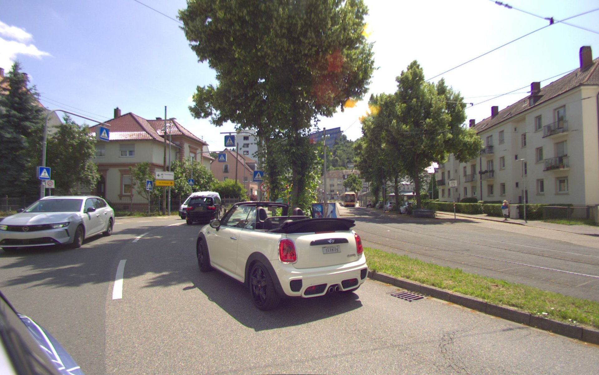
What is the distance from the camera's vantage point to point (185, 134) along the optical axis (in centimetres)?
3628

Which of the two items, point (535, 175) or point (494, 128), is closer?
point (535, 175)

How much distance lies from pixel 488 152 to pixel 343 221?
40166 millimetres

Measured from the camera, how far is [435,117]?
84.4ft

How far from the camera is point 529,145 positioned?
3037 centimetres

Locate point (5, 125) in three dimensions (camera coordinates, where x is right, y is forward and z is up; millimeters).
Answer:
(-26603, 28643, 5484)

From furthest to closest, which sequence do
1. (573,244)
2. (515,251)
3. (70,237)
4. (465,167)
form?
(465,167)
(573,244)
(515,251)
(70,237)

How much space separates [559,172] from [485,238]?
20.3 m

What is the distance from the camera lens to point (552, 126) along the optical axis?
27.1 m

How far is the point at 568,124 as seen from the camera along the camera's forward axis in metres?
25.3

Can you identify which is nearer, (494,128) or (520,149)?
(520,149)

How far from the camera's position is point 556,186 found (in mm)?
26734

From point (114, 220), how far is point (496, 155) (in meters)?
39.5

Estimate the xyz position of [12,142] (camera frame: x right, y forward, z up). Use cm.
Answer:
(-2671, 2939, 403)

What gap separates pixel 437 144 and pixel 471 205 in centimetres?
1389

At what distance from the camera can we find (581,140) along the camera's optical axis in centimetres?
2395

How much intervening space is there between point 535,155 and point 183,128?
38839 mm

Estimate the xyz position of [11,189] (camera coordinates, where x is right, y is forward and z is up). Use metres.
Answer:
(-26.19, 28.79, -0.31)

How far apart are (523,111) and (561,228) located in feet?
57.7

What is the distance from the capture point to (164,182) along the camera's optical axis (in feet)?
90.4

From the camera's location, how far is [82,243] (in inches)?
356

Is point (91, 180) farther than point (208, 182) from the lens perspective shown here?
No

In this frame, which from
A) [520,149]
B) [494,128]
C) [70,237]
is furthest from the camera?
[494,128]
